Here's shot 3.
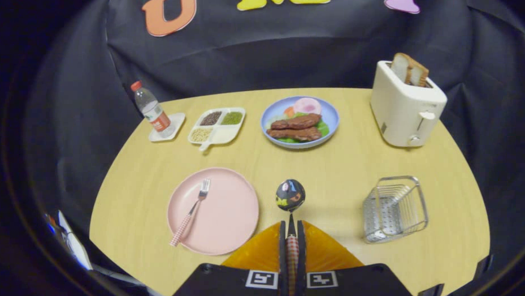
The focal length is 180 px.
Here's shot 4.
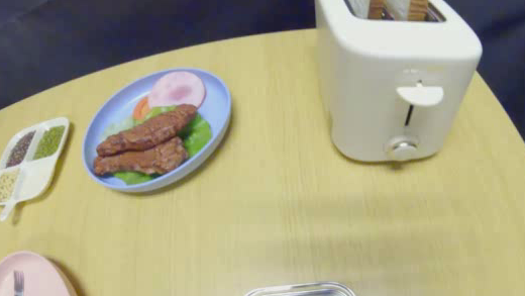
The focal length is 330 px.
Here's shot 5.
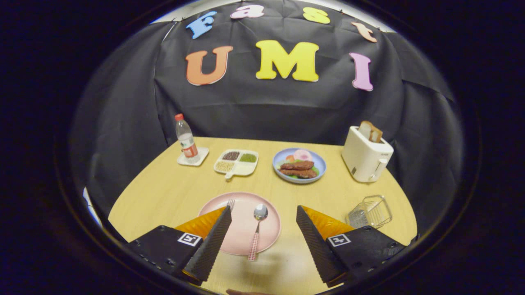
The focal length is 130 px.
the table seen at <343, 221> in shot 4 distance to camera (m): 0.305
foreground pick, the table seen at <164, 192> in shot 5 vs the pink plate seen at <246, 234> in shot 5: pink plate
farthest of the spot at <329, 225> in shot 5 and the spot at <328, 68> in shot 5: spot at <328, 68> in shot 5
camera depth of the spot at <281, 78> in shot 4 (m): 0.455
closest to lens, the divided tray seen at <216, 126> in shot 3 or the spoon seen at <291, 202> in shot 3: spoon
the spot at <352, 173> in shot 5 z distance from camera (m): 0.430
